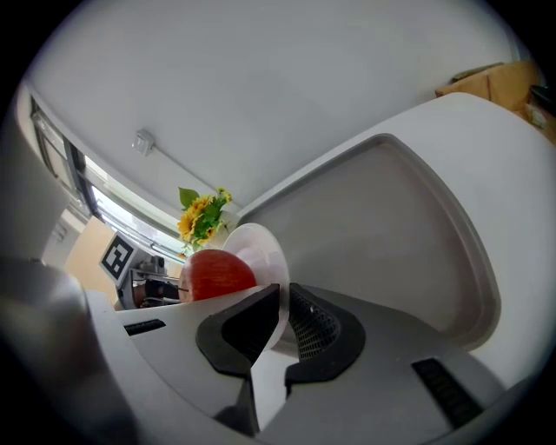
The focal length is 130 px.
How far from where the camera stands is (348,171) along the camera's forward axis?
192 millimetres

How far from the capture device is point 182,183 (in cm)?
50.9

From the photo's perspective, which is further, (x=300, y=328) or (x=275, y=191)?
(x=275, y=191)

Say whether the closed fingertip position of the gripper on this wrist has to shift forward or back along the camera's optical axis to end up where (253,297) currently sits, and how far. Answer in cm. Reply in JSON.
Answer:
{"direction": "back", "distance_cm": 2.4}

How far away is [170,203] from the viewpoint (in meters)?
0.594

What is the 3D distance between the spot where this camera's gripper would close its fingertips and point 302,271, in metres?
0.076

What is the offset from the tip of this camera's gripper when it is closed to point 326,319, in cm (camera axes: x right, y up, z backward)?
(3.2, -0.3, 4.4)

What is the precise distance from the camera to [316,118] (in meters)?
0.333

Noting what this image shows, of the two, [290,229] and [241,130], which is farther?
[241,130]

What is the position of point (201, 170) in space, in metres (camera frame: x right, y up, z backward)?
(-0.332, 0.209, -0.473)

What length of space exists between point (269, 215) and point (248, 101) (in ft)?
1.124

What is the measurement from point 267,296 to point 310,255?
101mm

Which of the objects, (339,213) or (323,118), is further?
(323,118)

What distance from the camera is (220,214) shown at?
0.334m

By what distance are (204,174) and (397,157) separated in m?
0.608

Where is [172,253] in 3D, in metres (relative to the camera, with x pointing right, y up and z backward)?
(-1.723, -0.502, -1.675)

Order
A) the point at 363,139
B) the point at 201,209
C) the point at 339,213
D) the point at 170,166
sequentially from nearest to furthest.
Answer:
the point at 339,213, the point at 363,139, the point at 201,209, the point at 170,166

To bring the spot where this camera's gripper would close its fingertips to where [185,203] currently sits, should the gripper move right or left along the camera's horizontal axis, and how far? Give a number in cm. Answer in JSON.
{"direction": "left", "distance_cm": 29.7}

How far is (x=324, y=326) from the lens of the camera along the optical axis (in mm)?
64

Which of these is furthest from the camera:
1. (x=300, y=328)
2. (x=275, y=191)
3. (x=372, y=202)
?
(x=275, y=191)

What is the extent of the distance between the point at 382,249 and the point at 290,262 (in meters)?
0.125

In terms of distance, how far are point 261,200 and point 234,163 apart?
0.652 feet

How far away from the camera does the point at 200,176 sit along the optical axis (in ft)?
1.626

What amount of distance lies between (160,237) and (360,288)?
2.288m

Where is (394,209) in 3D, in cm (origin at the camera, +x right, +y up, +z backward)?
(12.7, 1.3, -12.2)

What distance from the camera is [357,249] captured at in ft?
0.443

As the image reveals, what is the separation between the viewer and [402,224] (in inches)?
4.33
